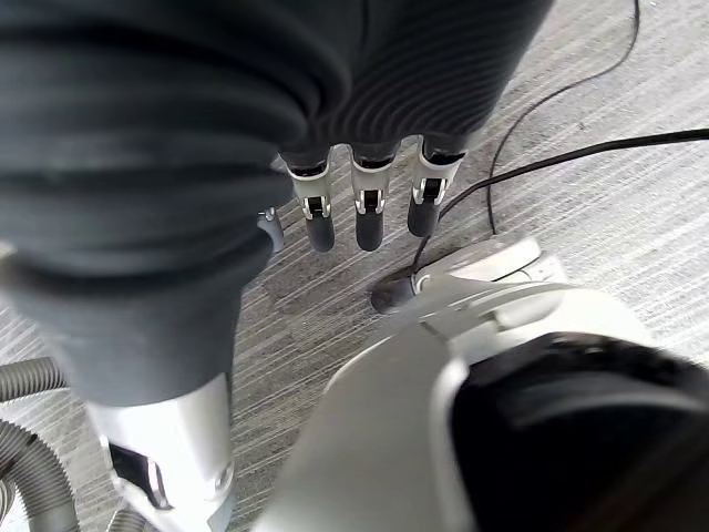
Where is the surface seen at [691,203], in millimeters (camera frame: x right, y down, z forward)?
(516, -119, 506)

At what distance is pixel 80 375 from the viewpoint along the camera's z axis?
2.52 inches

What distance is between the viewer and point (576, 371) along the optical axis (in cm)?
12.6

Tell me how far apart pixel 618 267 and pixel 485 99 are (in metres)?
0.600

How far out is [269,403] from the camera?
738mm

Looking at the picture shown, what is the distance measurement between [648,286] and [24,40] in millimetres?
718

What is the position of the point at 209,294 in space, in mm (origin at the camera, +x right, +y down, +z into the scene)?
(-24, 2, 65)

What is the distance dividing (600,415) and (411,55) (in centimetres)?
11.3

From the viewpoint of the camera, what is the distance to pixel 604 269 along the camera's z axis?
551 mm

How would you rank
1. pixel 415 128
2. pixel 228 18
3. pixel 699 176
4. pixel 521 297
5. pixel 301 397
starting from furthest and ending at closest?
pixel 301 397 > pixel 699 176 > pixel 521 297 > pixel 415 128 > pixel 228 18

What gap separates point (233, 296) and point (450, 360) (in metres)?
0.060

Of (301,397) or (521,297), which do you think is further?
(301,397)

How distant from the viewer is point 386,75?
0.078m

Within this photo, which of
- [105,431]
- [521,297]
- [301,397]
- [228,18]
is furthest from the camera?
[301,397]

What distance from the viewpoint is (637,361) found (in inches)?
4.82

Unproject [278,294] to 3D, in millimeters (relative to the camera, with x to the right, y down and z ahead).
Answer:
(-118, 19, 688)

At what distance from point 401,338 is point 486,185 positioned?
1.619 feet

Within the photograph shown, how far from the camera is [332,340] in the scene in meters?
0.679

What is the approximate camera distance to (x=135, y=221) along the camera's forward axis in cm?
5.1

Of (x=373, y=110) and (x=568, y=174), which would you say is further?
(x=568, y=174)

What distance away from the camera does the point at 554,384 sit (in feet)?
0.405

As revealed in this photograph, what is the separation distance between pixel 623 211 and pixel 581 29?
0.272 m
